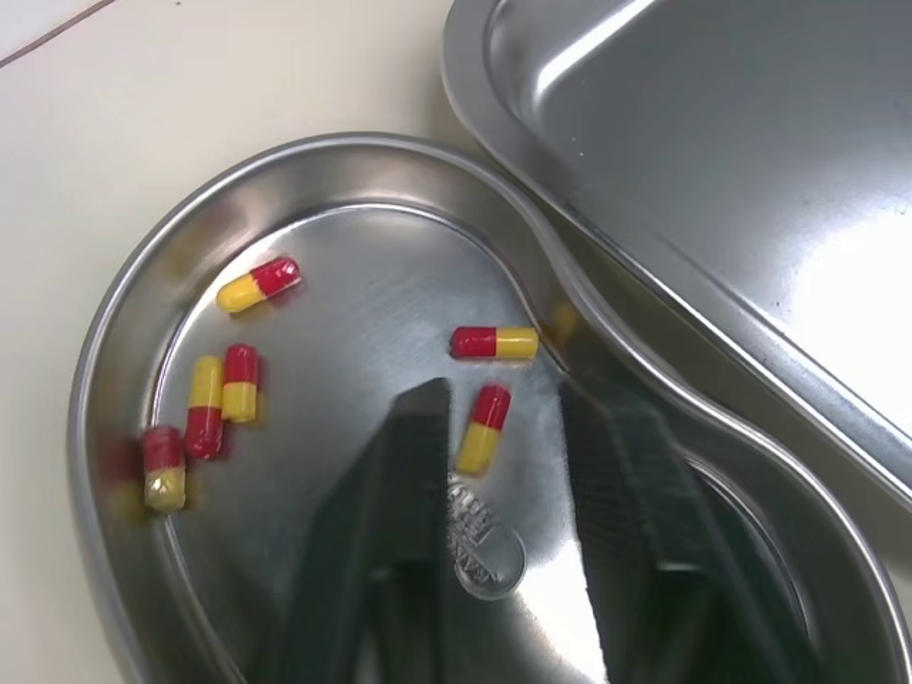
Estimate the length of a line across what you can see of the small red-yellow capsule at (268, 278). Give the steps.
Actual size: about 2.0 cm
Endpoints: (219, 304), (296, 265)
Apparent size = sqrt((296 - 219)^2 + (304 - 265)^2) = 86 px
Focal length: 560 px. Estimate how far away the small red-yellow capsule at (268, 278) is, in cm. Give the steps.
Distance = focal length * actual size / apparent size = 560 * 2.0 / 86 = 13.0 cm
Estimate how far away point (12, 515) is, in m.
0.117
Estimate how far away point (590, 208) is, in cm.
12.3
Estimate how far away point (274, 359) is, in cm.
13.5
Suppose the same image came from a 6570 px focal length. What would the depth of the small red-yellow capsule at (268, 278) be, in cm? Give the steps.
Distance = focal length * actual size / apparent size = 6570 * 2.0 / 86 = 152.8 cm
